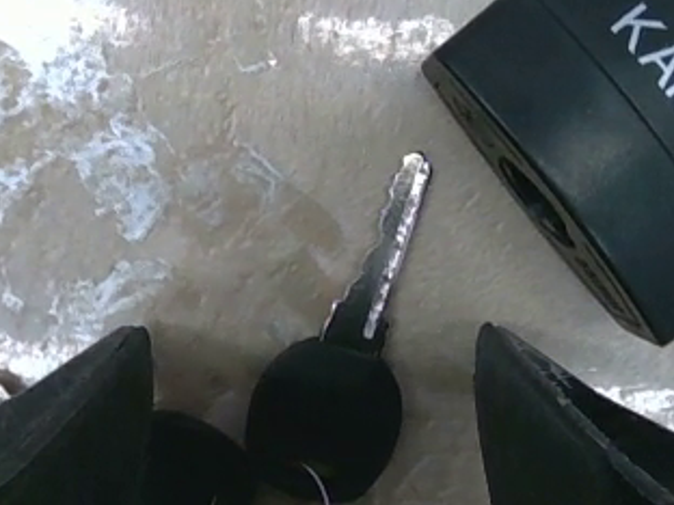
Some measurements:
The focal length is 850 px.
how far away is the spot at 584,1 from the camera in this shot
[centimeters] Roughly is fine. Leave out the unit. 12
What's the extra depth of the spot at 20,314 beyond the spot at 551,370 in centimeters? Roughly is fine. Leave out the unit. 4
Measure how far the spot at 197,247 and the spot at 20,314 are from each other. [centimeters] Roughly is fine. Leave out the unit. 4
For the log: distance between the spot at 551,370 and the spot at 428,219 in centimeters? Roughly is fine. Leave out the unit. 4
